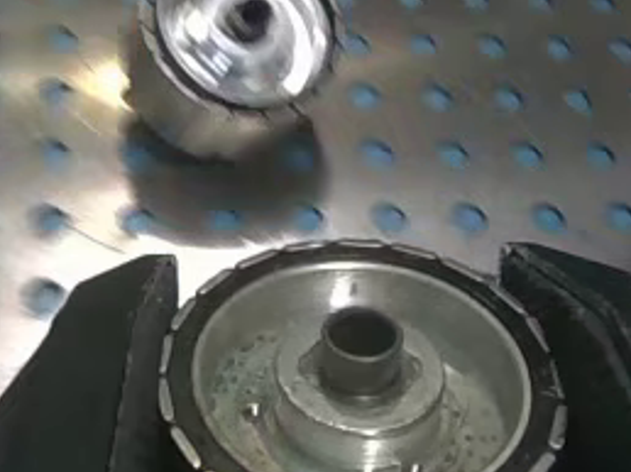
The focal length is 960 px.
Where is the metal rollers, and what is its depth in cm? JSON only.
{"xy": [358, 448], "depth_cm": 8.2}
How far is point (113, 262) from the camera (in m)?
0.162
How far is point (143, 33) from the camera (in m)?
0.162
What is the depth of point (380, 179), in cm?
17.8
